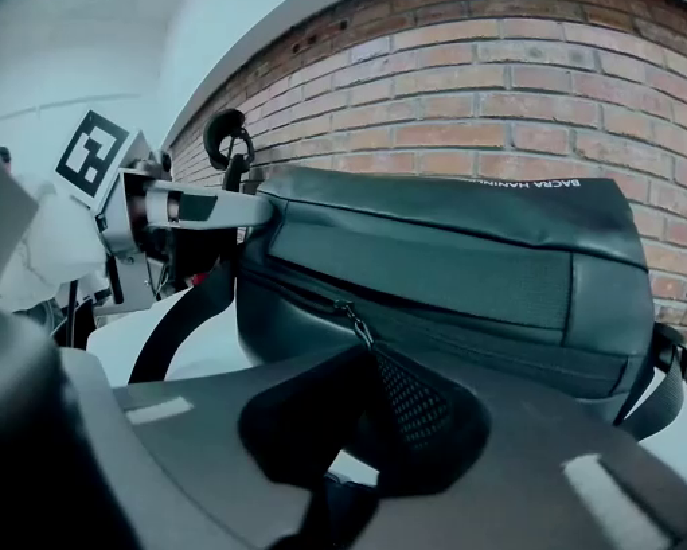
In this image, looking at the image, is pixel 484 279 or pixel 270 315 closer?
pixel 484 279

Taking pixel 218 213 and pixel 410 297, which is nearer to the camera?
pixel 410 297

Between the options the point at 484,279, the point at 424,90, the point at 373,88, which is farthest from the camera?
the point at 373,88

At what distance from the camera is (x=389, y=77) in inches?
12.39

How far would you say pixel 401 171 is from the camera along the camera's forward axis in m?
0.40

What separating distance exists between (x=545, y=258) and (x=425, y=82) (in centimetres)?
44.7

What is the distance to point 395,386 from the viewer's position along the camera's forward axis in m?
0.09

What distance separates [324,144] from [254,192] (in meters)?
0.44

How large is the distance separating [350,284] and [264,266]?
84 millimetres

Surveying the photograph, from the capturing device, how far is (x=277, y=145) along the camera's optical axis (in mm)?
611

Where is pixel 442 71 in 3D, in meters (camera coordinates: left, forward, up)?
(-0.183, 0.248, 0.397)

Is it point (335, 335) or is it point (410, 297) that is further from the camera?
point (335, 335)

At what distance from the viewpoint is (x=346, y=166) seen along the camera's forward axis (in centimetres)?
47.8

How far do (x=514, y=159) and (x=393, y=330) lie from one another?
0.39 m

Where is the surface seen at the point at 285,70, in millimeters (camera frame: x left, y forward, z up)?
(221, 467, 652)

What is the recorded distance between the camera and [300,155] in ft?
1.84

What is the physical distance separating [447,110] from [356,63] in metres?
0.27

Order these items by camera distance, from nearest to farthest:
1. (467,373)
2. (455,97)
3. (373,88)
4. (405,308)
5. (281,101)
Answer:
1. (467,373)
2. (405,308)
3. (455,97)
4. (373,88)
5. (281,101)

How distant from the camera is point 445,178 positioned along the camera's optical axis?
342mm

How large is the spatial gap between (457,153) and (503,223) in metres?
0.35

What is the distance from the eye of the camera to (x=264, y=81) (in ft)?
1.77

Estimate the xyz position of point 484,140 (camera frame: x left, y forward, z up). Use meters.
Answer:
(-0.257, 0.267, 0.246)

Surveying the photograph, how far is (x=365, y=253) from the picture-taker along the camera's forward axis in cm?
12.2
